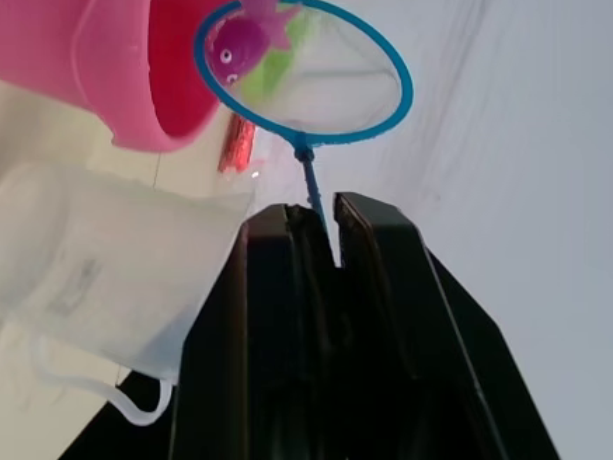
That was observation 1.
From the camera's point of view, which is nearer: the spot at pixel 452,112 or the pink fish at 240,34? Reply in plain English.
The pink fish at 240,34 is nearer.
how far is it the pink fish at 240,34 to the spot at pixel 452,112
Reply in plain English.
Around 65.0 cm.
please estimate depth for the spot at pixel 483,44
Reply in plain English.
About 73.4 cm from the camera.
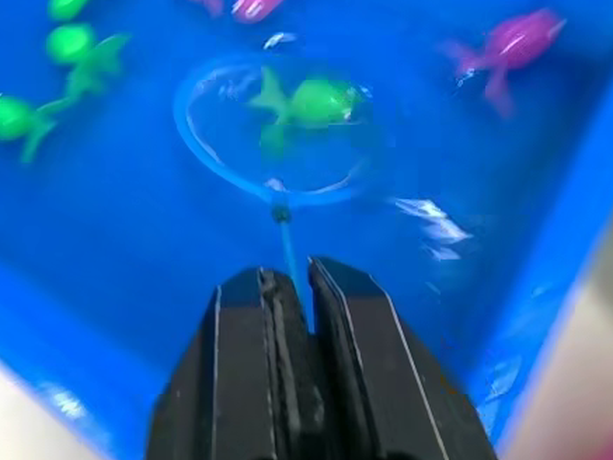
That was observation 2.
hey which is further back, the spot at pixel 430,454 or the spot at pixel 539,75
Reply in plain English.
The spot at pixel 539,75 is more distant.
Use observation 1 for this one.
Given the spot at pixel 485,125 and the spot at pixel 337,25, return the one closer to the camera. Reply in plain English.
The nearer one is the spot at pixel 337,25.
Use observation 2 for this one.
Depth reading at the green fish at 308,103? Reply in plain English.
It's about 19.0 cm away.
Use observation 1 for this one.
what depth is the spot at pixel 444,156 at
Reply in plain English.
78.5 cm.
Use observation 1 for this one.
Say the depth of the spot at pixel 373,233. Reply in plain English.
Roughly 7.2 cm from the viewpoint.
